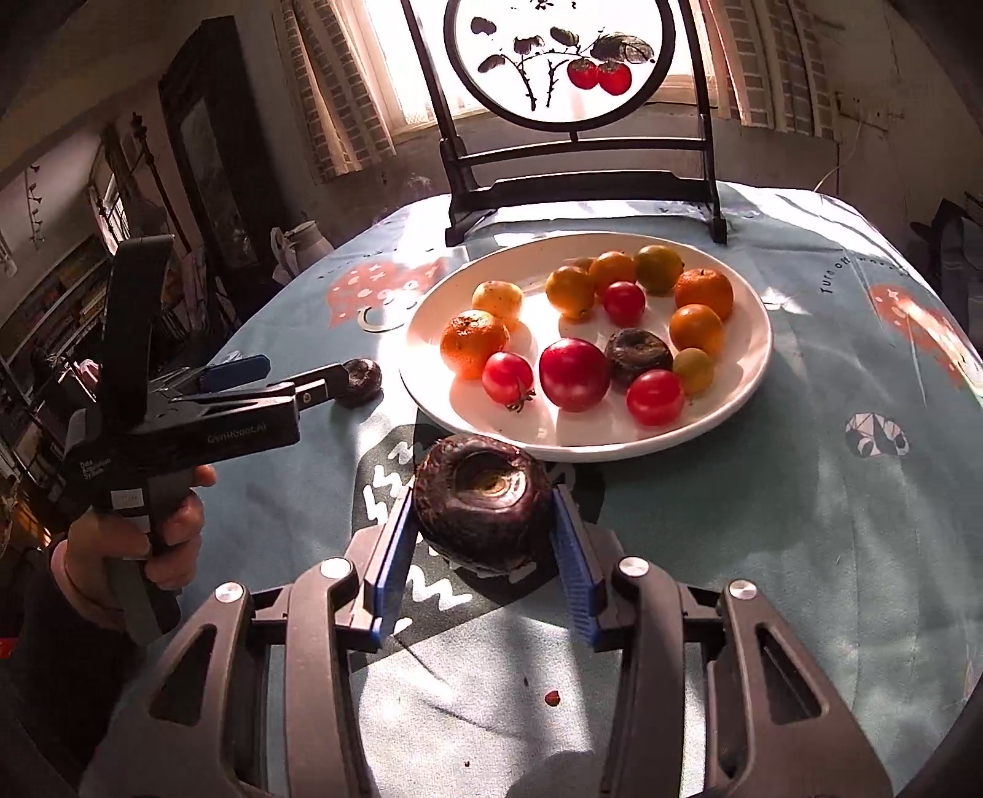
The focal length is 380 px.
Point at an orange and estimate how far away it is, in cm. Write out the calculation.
Location: (472, 336)
Opposite edges: (449, 367), (493, 316)
Size in the image = √((493 − 449)² + (367 − 316)²) = 67 px
Real size ≈ 4.3 cm
Depth = focal length × real size / size in the image = 380 × 4.3 / 67 = 24.4 cm
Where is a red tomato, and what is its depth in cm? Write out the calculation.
Location: (575, 369)
Opposite edges: (574, 338), (574, 411)
Size in the image = 411 − 338 = 73 px
Real size ≈ 3.8 cm
Depth = focal length × real size / size in the image = 380 × 3.8 / 73 = 19.8 cm
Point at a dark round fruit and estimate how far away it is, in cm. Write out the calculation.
Location: (483, 505)
Opposite edges: (412, 498), (551, 509)
Size in the image = √((551 − 412)² + (509 − 498)²) = 139 px
Real size ≈ 4.3 cm
Depth = focal length × real size / size in the image = 380 × 4.3 / 139 = 11.8 cm
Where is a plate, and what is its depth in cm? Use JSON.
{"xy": [551, 433], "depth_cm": 20.1}
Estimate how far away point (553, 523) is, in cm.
11.3
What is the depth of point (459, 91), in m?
0.85
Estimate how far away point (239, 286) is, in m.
1.53
